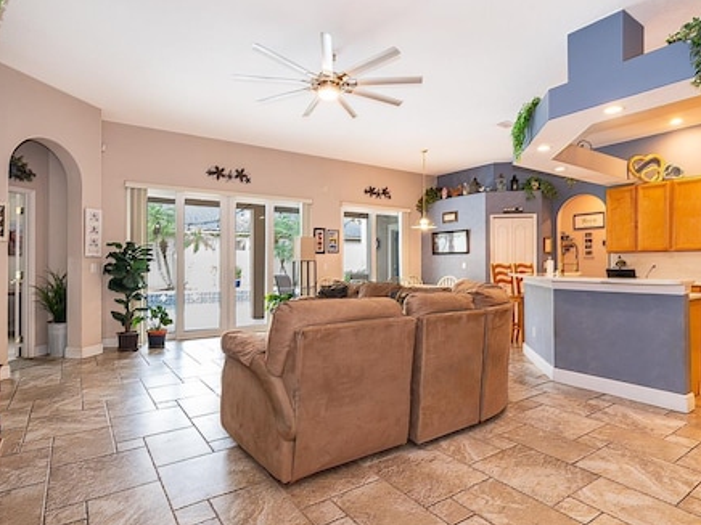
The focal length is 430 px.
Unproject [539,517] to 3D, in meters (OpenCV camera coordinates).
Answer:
(0.90, 1.21, 2.06)

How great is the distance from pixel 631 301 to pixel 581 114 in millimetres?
1684

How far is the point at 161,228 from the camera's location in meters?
6.61

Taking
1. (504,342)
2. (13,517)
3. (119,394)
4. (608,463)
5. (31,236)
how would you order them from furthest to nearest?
(31,236) → (119,394) → (504,342) → (608,463) → (13,517)

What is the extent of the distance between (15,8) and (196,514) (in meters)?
3.85

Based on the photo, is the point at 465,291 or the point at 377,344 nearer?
the point at 377,344

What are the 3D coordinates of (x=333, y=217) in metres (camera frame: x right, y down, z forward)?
(-0.32, -0.86, 8.21)

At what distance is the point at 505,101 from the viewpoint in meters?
5.23

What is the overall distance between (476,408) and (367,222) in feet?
20.7

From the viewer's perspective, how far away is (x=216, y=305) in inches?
279

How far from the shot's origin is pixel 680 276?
20.5 feet

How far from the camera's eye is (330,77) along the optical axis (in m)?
3.46

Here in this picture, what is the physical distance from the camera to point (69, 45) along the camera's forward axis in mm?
3918

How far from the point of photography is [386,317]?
8.53 feet

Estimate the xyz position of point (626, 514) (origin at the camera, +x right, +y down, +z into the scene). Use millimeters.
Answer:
(1323, 1210, 2075)

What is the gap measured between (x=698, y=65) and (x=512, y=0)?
1343mm

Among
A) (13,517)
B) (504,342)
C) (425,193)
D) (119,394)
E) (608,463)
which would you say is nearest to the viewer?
(13,517)

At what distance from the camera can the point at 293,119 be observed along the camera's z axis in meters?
5.88

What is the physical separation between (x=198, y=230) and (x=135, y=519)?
17.5 ft

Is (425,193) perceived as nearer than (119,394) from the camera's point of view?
No

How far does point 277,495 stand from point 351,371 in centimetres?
73

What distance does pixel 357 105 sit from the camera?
5.38 metres
